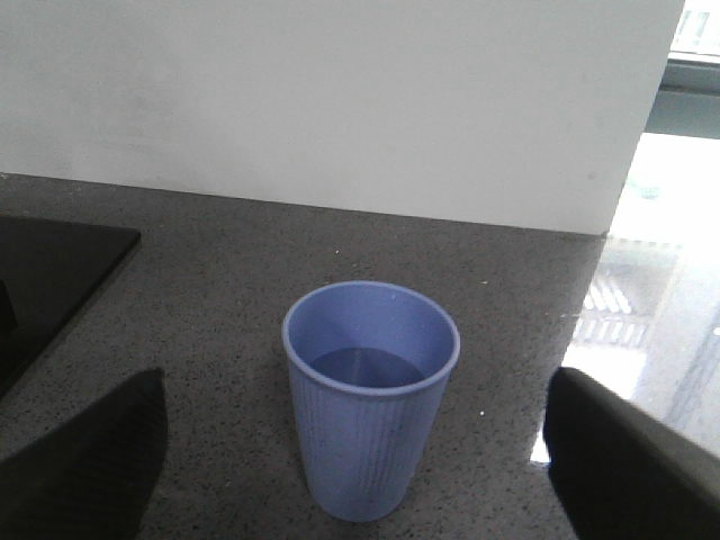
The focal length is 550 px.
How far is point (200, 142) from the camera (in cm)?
57.7
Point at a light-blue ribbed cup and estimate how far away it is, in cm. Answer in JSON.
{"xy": [363, 433], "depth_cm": 24.0}
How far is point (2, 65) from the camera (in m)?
0.547
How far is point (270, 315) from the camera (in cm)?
43.9
